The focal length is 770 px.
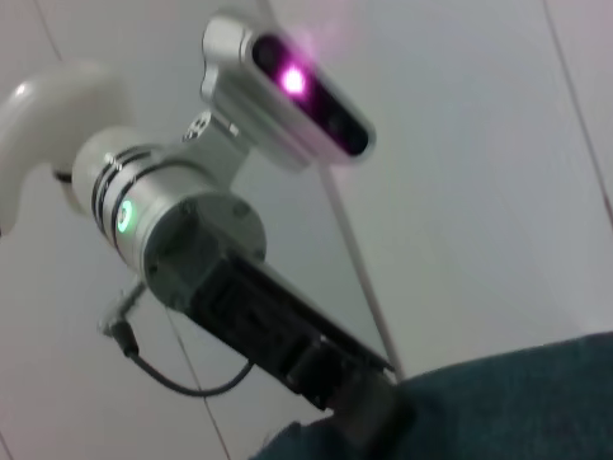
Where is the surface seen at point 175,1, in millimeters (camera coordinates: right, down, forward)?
(-226, -393, 1343)

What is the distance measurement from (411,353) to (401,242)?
0.724 ft

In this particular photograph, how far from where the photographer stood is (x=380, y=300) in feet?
4.225

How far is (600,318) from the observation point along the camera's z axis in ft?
2.296

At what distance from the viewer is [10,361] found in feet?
4.441

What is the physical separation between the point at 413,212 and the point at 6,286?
2.424 ft

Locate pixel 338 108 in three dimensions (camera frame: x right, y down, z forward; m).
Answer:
(0.014, -0.055, 0.348)

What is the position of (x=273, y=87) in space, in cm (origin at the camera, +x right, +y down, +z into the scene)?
(-1.4, -6.2, 33.5)

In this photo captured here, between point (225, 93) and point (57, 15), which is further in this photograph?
point (57, 15)

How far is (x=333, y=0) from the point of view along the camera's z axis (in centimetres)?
103.9

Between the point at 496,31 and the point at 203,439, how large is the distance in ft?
3.292

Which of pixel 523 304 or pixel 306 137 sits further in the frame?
pixel 523 304

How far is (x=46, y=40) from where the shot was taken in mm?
1313

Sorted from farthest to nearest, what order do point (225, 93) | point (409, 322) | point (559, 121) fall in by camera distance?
point (409, 322), point (559, 121), point (225, 93)

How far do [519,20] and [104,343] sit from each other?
97.8cm

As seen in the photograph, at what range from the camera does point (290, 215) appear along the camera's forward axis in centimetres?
136.4

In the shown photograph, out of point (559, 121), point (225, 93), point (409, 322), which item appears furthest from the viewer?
point (409, 322)

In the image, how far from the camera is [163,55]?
4.423ft

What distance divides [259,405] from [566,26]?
3.344ft

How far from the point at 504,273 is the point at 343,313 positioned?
1.869 ft

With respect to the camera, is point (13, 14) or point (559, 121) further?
point (13, 14)

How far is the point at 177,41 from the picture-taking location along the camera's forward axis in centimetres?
134.9

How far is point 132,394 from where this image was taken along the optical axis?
1.401 meters
